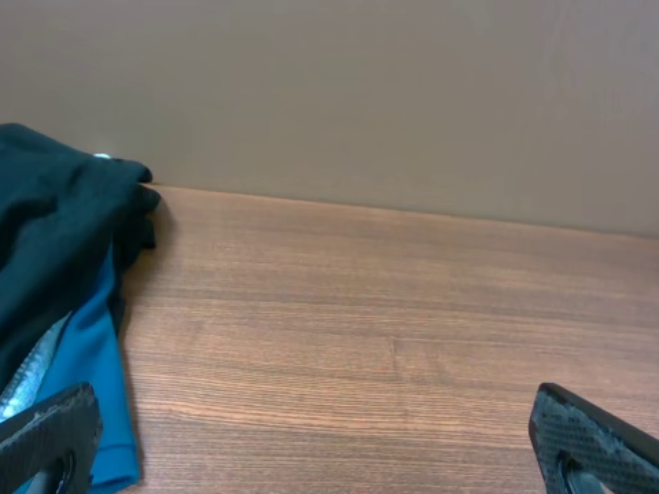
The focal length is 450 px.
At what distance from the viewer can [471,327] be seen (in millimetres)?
421

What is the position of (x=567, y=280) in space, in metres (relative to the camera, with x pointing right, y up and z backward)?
(0.277, -0.039, -0.523)

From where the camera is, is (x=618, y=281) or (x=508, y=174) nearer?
(x=618, y=281)

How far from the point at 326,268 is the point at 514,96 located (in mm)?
322

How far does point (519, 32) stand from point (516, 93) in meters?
0.071

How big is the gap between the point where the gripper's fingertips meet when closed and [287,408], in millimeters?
231

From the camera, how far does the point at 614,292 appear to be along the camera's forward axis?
0.511m

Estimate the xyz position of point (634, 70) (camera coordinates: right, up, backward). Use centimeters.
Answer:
(36.9, 21.3, -54.2)

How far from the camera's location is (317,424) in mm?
301

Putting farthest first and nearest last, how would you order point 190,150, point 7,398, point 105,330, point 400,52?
point 190,150
point 400,52
point 105,330
point 7,398

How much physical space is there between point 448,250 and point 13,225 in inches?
17.41

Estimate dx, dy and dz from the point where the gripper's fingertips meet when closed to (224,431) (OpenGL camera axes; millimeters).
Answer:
(-65, -86, -192)

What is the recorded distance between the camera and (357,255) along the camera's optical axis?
51.0cm

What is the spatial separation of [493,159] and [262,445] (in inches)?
18.83

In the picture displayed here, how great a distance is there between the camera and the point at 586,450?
7.7 cm

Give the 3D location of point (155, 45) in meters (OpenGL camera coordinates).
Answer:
(-0.201, 0.233, -0.508)

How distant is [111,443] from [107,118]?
436 millimetres

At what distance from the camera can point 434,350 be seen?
0.384 m

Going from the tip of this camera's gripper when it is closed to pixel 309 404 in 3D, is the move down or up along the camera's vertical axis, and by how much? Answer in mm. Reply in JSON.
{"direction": "down", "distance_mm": 77}

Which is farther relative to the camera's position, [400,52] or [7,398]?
[400,52]

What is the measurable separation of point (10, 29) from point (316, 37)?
1.140 ft

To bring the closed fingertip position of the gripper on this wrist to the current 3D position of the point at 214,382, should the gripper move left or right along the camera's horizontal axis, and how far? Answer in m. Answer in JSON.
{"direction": "left", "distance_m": 0.080}

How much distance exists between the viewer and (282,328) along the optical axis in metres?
0.383

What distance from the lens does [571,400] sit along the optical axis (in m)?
0.083

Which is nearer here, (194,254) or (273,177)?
(194,254)

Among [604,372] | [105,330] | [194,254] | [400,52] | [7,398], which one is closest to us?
[7,398]

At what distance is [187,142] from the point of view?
573 mm
